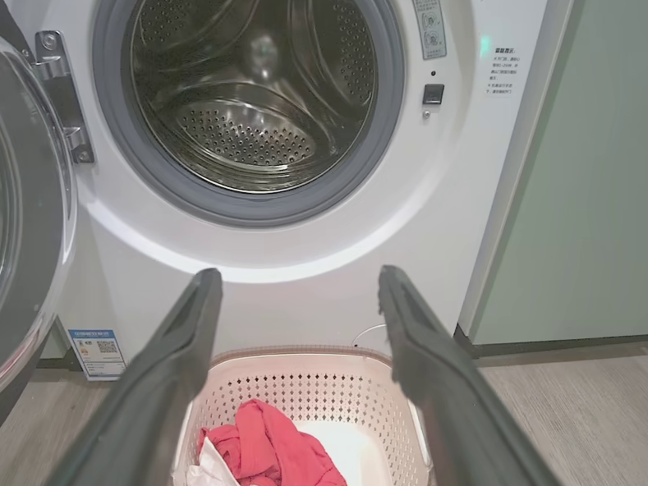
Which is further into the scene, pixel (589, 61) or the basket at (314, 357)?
the basket at (314, 357)
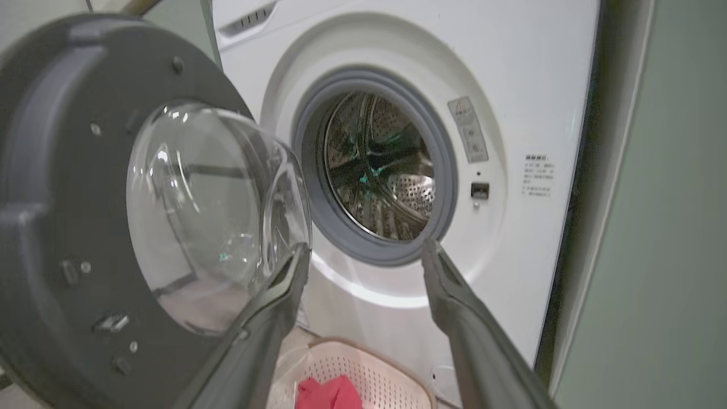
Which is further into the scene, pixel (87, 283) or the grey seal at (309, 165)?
the grey seal at (309, 165)
